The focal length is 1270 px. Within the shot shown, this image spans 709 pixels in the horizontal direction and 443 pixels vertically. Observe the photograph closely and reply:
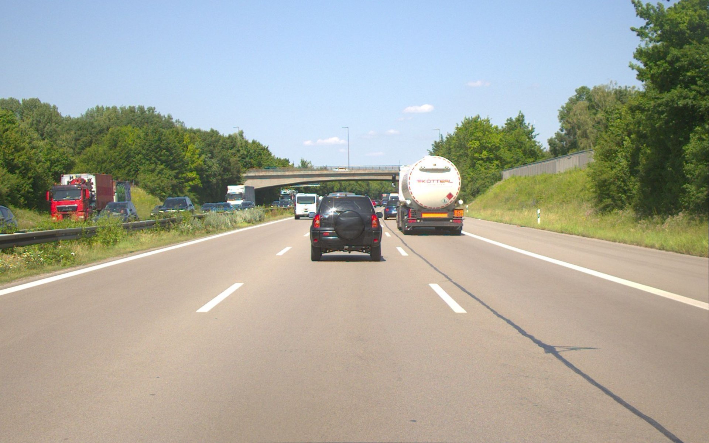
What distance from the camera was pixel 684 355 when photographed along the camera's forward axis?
12.5m

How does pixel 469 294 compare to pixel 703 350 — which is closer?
pixel 703 350

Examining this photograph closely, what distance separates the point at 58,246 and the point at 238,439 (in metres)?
25.3

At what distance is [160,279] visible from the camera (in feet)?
77.9

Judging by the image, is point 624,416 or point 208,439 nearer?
point 208,439

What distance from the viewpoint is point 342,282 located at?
2306 centimetres

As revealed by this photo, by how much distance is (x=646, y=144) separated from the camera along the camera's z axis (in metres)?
64.1

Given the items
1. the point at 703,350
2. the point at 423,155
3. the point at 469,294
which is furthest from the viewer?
the point at 423,155

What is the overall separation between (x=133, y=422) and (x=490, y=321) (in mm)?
8074

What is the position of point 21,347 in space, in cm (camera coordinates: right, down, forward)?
(-338, 133, 1293)

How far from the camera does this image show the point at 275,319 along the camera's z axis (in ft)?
52.7

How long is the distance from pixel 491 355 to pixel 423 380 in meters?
2.01

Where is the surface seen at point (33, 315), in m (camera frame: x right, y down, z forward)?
(-4.14, 1.27, 16.45)

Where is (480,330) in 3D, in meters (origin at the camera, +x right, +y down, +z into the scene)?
(1.51, 1.33, 14.85)

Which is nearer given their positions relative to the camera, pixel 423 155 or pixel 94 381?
pixel 94 381

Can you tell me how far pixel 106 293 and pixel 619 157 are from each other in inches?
2043

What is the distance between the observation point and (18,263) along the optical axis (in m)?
26.3

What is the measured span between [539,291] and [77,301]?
7647 mm

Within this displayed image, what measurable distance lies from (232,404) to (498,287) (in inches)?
520

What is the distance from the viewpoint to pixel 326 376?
1089 centimetres

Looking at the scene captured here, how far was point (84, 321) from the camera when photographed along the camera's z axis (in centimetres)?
1570

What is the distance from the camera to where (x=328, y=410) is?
920cm

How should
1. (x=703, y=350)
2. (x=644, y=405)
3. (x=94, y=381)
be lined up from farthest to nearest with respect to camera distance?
(x=703, y=350) → (x=94, y=381) → (x=644, y=405)
